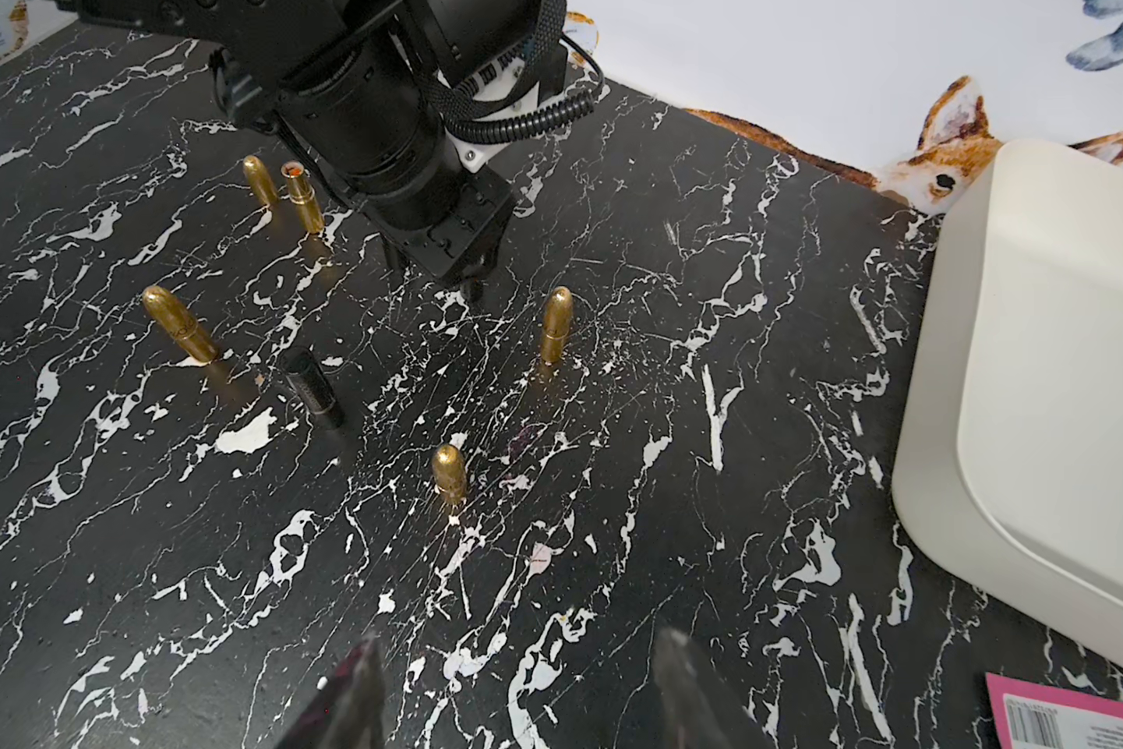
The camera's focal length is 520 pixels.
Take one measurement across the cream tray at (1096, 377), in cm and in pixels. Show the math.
True size ≈ 36.0 cm
Opposite edges: (1094, 160), (1094, 651)
Size in pixels = 651 - 160 = 491 px
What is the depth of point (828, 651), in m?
0.324
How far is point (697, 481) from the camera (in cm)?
36.9
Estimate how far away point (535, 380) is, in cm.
39.7
